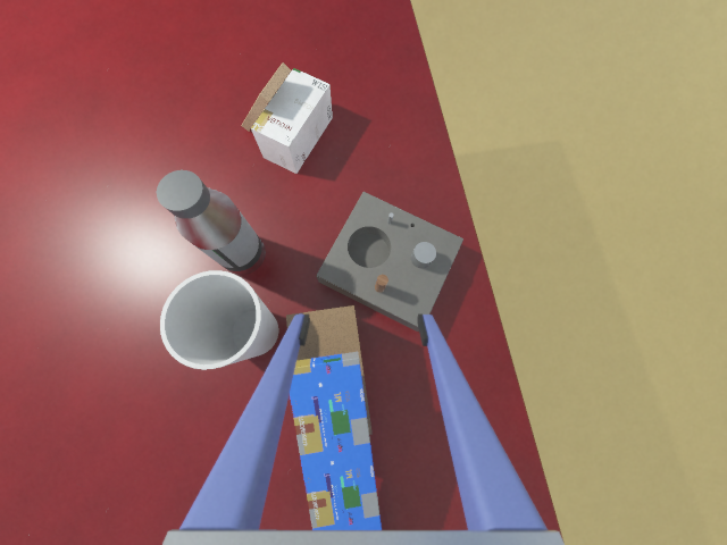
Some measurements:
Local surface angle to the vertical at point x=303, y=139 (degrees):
0
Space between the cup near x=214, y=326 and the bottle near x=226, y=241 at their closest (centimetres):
2.8
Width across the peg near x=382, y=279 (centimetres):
1.0
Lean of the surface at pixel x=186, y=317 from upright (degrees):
5
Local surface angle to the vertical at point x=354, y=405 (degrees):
66
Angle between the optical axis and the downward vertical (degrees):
15
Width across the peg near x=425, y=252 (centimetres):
2.1
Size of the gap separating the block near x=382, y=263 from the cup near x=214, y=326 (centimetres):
5.4
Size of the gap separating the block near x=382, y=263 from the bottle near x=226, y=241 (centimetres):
6.2
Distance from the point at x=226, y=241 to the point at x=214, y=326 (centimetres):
8.1
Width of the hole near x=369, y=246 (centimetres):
4.3
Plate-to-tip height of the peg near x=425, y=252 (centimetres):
1.8
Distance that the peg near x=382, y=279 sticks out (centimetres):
3.1
